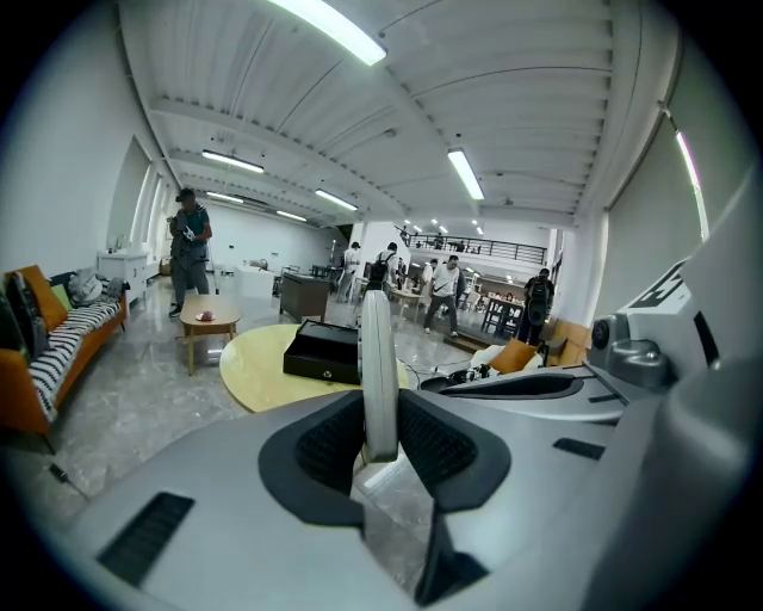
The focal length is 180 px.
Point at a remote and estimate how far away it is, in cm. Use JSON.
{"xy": [378, 363], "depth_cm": 10.3}
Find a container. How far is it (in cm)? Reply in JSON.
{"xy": [322, 353], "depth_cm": 61.3}
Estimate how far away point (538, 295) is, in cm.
286.0
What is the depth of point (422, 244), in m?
5.285
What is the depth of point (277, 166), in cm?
312.9
